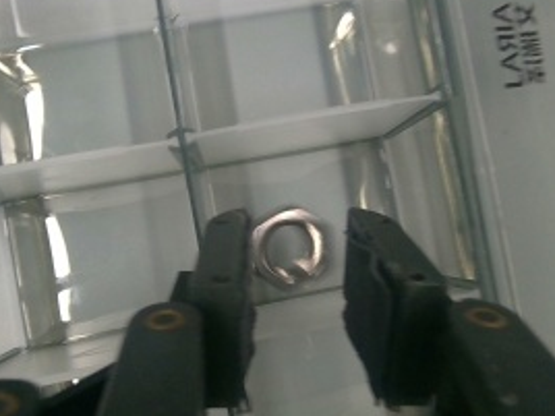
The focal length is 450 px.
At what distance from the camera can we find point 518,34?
142mm

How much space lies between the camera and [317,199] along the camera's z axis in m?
0.15

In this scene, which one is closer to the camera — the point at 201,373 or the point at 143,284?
the point at 201,373

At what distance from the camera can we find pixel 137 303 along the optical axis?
0.462 ft

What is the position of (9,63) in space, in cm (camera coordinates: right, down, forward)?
(-8.5, -4.6, 14.0)

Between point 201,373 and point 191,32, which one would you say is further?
point 191,32

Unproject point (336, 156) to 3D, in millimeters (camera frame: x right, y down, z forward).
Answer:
(19, -17, 150)

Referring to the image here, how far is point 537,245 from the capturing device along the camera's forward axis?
0.15 m

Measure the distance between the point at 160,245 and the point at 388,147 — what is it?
8.1 centimetres

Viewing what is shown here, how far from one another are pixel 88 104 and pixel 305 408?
12.0cm

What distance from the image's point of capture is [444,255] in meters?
0.15

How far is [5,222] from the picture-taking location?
0.451 ft

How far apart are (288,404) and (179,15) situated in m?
0.13

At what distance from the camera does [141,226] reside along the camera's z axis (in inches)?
5.59

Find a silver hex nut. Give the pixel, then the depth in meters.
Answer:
[290, 247], 0.147 meters

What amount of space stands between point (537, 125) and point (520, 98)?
0.035ft

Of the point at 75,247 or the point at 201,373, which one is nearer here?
the point at 201,373

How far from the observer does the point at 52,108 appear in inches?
5.53
